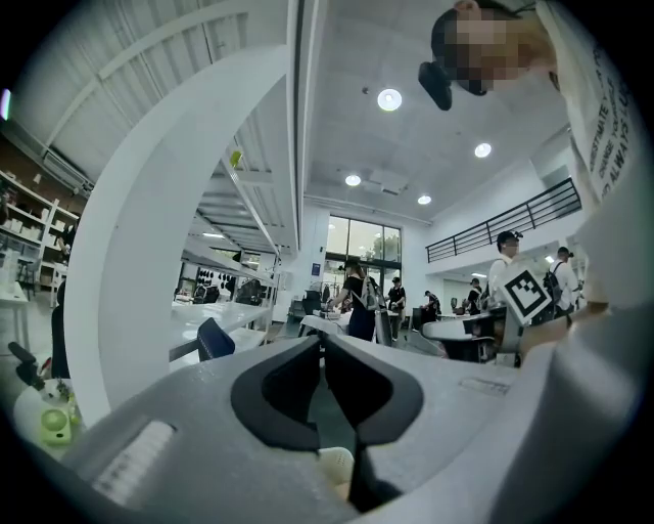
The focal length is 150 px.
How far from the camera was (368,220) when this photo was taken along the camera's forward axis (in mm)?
6520

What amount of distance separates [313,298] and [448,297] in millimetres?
6400

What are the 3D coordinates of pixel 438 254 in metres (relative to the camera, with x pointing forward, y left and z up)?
(5.695, -4.883, 0.237)

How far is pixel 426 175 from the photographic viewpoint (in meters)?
4.53

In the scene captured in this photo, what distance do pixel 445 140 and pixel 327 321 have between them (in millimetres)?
5637

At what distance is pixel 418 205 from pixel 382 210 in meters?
1.71

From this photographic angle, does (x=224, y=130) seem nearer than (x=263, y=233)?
Yes

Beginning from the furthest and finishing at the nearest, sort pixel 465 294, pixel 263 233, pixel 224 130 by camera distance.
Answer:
1. pixel 465 294
2. pixel 263 233
3. pixel 224 130

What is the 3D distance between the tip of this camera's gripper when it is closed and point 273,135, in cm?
170.0

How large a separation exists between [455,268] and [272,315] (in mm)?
6843

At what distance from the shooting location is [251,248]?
2198 millimetres

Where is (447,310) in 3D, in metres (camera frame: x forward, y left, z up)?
(5.317, -5.165, -2.140)

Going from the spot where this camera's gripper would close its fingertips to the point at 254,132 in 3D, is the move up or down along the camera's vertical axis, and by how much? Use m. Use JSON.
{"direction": "up", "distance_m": 1.481}

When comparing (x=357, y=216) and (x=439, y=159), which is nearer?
(x=439, y=159)

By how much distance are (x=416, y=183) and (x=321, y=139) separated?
3794mm

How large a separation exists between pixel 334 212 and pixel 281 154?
5.06 metres

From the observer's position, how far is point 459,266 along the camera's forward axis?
4695 mm

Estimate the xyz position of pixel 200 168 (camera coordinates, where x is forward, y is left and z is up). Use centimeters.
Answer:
(34.2, 36.4, 27.0)

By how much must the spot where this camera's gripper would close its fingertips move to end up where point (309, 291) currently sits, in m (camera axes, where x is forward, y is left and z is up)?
(2.433, 0.265, -0.472)

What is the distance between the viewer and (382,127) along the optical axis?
11.007 ft

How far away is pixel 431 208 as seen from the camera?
19.605 ft

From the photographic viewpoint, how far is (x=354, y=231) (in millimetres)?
6456

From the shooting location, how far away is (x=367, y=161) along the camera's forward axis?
4623 millimetres

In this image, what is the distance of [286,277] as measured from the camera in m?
5.23

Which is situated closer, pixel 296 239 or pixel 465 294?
pixel 296 239

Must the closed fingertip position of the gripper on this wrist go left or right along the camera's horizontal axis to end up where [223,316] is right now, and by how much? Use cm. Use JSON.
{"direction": "left", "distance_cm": 83.4}

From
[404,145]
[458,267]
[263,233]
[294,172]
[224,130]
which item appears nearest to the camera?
[224,130]
